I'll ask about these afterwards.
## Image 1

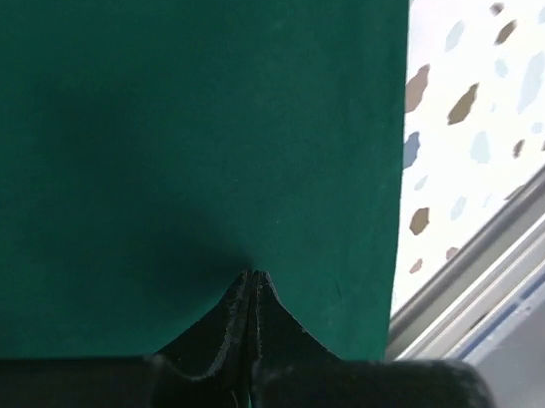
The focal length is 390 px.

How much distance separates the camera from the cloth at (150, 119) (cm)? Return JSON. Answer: {"value_cm": 11.4}
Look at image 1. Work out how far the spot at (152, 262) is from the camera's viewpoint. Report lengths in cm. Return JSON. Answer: {"value_cm": 13.5}
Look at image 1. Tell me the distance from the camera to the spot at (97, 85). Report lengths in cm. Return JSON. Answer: {"value_cm": 10.4}
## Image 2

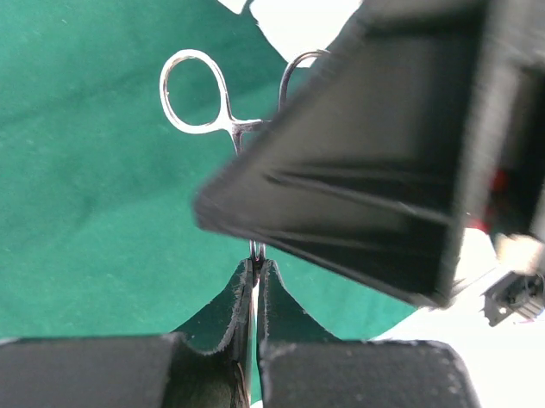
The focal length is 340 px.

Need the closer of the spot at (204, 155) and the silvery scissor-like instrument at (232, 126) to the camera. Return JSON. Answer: {"value": "silvery scissor-like instrument at (232, 126)"}
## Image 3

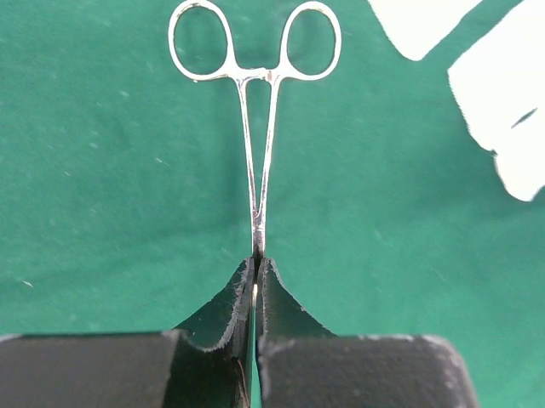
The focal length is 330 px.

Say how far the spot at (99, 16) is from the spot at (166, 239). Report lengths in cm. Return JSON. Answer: {"value_cm": 10.2}
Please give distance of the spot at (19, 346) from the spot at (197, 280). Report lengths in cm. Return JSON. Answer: {"value_cm": 15.8}
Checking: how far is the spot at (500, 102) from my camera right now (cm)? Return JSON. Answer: {"value_cm": 17.4}
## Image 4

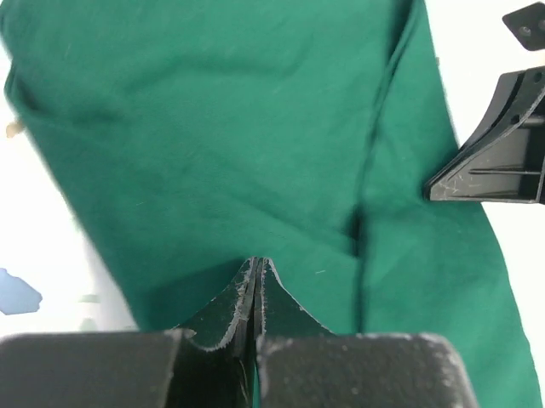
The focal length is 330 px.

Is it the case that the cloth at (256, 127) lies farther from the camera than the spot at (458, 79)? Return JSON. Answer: {"value": false}
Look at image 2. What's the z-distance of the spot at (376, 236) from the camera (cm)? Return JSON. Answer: {"value_cm": 8.3}
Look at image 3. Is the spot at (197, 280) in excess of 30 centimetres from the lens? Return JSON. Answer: {"value": false}
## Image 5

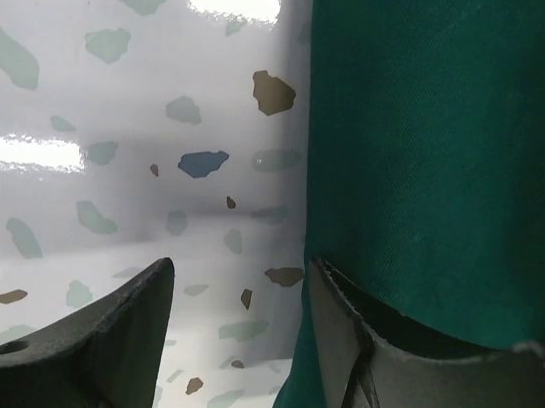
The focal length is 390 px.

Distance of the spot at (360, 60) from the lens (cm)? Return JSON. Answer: {"value_cm": 12.4}
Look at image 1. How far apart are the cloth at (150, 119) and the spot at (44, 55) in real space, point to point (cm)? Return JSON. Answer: {"value_cm": 3.0}
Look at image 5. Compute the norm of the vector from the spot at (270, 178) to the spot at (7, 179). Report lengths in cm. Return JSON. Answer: {"value_cm": 9.8}
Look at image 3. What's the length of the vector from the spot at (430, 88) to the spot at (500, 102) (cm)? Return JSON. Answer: {"value_cm": 4.3}
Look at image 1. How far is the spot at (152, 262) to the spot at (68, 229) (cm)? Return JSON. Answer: {"value_cm": 2.9}
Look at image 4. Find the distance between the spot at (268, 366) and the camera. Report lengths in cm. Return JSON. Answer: {"value_cm": 3.1}
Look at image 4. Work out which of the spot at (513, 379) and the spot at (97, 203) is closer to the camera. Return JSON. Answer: {"value": "spot at (97, 203)"}
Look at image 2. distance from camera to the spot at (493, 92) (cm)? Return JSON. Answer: {"value_cm": 5.4}
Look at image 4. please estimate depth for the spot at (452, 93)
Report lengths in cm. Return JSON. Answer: {"value_cm": 31.8}
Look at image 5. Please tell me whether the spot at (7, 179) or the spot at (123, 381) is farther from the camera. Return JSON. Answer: {"value": "spot at (7, 179)"}
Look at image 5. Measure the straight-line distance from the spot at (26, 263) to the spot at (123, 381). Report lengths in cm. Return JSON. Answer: {"value_cm": 8.9}
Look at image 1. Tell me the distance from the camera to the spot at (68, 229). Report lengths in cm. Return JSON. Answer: {"value_cm": 11.8}
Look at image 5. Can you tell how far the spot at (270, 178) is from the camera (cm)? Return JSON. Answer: {"value_cm": 16.5}
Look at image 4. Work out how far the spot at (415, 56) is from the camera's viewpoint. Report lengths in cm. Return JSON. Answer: {"value_cm": 27.3}
